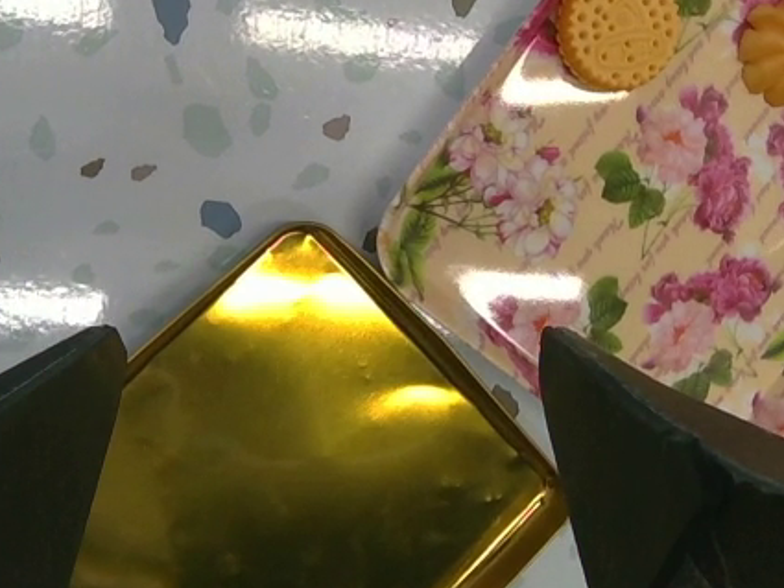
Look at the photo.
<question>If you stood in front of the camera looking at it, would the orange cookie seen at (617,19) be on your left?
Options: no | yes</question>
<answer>yes</answer>
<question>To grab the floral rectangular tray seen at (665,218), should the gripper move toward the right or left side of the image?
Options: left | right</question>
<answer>right</answer>
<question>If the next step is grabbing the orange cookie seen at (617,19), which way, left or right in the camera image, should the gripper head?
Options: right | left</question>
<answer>right</answer>
